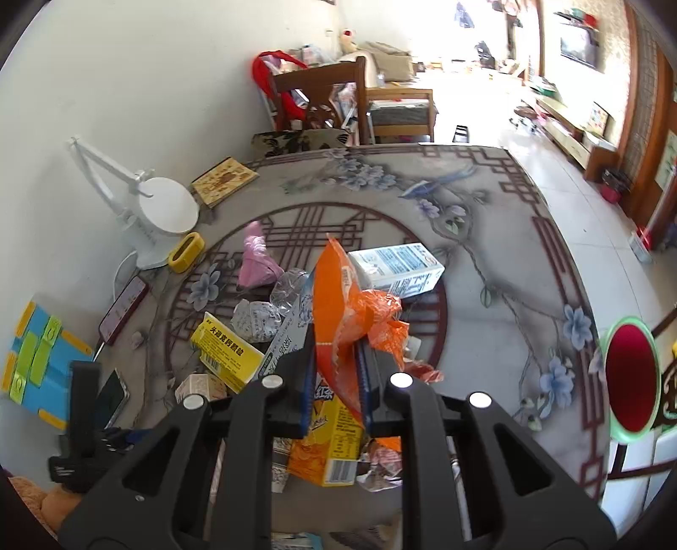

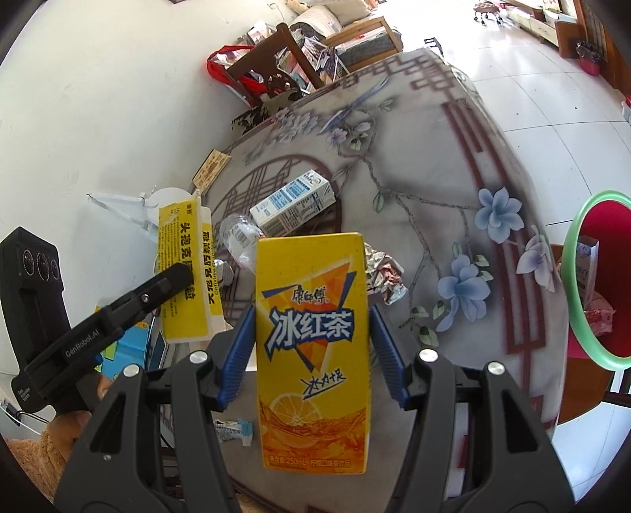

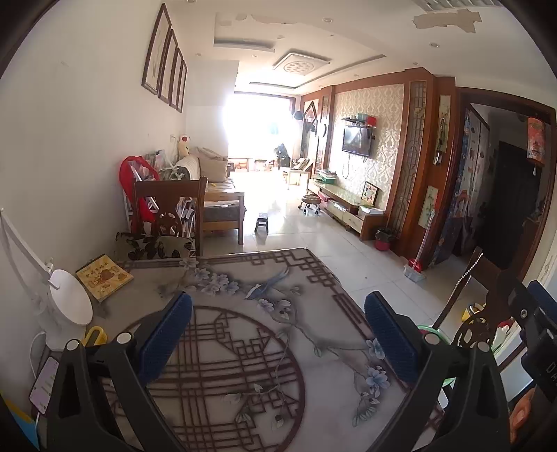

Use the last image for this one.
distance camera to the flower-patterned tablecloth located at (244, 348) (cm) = 41.7
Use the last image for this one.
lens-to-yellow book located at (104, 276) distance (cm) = 52.2
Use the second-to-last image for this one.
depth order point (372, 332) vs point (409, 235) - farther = point (409, 235)
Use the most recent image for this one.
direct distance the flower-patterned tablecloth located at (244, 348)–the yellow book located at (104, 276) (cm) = 51.8
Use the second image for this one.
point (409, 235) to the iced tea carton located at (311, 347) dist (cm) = 19.4
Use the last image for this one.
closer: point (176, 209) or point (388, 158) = point (176, 209)
